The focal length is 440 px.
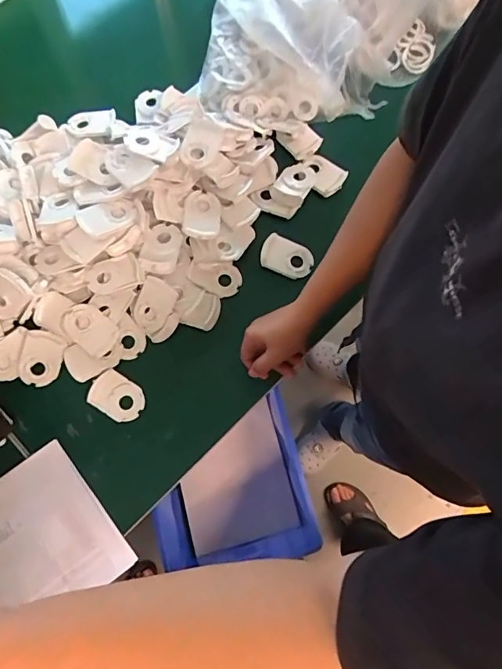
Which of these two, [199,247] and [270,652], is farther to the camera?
[199,247]

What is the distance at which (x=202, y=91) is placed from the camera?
2.536ft

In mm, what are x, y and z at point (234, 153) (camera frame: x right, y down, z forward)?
(-26, -291, 712)

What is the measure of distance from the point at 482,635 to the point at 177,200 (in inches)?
24.75

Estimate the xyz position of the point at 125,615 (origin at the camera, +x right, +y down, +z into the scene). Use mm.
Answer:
(-89, 199, 314)

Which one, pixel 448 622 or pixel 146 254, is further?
pixel 146 254

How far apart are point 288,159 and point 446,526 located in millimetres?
623

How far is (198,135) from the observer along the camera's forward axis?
0.674m

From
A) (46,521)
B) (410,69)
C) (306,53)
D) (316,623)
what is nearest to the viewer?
(316,623)

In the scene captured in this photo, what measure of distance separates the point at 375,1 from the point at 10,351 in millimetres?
842

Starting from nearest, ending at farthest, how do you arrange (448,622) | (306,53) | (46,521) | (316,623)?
(448,622) → (316,623) → (46,521) → (306,53)

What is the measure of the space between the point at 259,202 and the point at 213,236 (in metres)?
0.111

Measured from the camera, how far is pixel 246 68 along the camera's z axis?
74.7 cm

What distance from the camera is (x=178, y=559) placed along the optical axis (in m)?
1.333

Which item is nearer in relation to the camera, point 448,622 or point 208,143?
point 448,622

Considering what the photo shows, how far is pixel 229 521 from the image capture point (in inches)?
55.16

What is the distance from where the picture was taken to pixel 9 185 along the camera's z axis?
2.287 ft

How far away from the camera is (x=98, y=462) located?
0.643 m

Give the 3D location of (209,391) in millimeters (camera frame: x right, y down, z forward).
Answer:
(-63, 87, 669)

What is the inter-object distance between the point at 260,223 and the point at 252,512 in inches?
40.59

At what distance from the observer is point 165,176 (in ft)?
2.233

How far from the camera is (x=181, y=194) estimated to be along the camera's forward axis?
2.263 feet

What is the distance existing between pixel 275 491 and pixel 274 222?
100.5 centimetres
